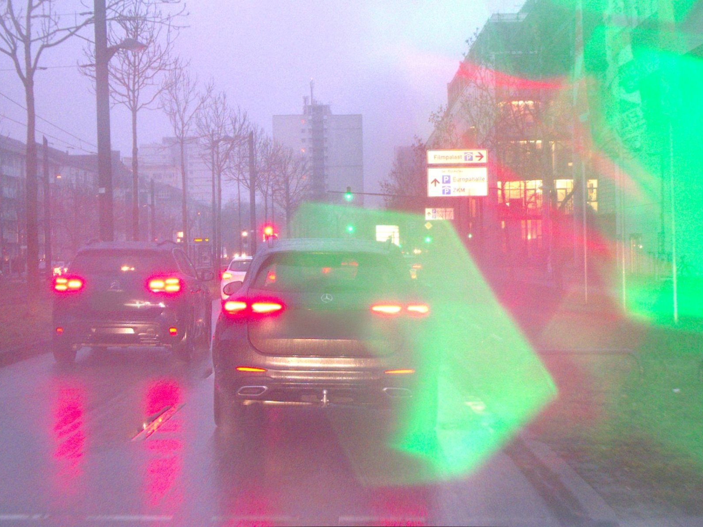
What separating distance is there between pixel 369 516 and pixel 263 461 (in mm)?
911

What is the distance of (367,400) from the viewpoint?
453 inches

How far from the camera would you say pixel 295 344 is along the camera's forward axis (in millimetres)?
11549

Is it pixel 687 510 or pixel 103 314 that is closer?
pixel 687 510

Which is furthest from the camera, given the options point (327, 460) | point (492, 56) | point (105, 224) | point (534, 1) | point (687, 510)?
point (534, 1)

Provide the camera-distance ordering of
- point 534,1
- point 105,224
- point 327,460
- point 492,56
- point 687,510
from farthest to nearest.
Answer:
point 534,1, point 492,56, point 105,224, point 327,460, point 687,510

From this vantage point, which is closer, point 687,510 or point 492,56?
point 687,510

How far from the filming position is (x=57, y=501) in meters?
9.08

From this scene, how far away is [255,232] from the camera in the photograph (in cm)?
1158

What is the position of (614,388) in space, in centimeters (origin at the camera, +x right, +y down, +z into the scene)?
(272, 128, 1549)

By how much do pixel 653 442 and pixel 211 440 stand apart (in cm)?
336

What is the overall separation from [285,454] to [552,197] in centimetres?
3814

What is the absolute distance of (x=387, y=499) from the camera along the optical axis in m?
11.4

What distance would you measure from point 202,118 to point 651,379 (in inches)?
1602

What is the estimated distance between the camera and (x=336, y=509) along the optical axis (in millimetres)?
11436

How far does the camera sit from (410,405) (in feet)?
37.7

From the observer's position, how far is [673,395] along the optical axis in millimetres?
14677

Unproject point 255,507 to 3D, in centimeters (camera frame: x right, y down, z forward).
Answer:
(-73, 182, 1134)

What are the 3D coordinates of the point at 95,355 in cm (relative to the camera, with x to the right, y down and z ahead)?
(-330, 117, 1941)

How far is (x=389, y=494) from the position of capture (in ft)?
37.6

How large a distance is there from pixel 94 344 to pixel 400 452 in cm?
869

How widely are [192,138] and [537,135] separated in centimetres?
1323

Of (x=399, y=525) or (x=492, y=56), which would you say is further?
(x=492, y=56)
